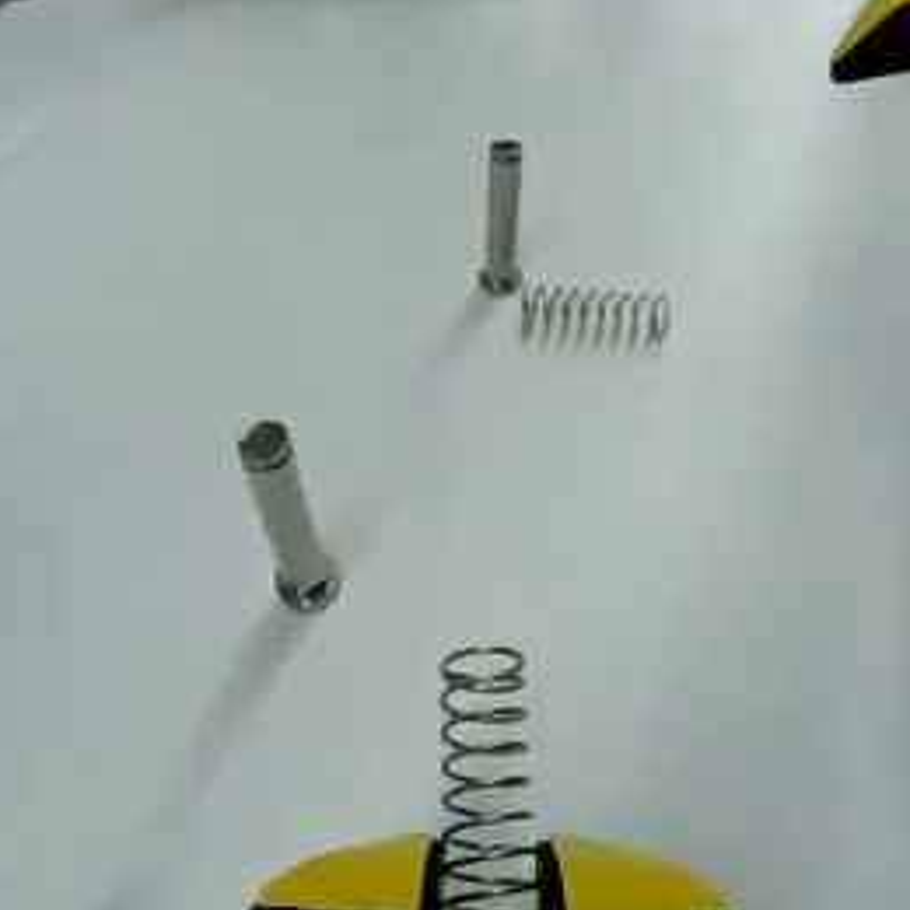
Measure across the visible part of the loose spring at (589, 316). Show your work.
Physical size ≈ 5.5 cm
Opposite edges: (518, 312), (668, 322)
Size in the image = √((668 − 518)² + (322 − 312)²) = 150 px
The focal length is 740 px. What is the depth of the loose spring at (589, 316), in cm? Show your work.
Distance = focal length × physical size / size in the image = 740 × 5.5 / 150 = 27.1 cm
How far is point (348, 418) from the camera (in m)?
0.23
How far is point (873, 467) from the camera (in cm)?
22.9
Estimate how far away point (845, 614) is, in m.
0.20
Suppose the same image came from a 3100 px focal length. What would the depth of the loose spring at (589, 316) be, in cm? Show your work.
Distance = focal length × physical size / size in the image = 3100 × 5.5 / 150 = 113.7 cm
